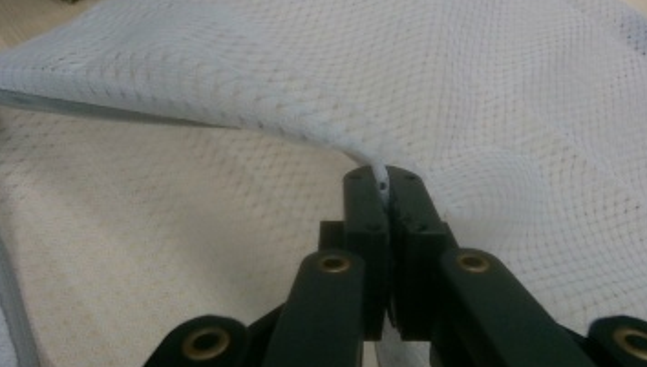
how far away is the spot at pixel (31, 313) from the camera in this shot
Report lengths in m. Roughly 0.154 meters.
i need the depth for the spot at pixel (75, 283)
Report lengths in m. Roughly 0.160 meters.
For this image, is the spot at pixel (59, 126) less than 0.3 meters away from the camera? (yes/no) Yes.
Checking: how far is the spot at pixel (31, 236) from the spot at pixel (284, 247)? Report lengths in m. Roughly 0.103 meters.
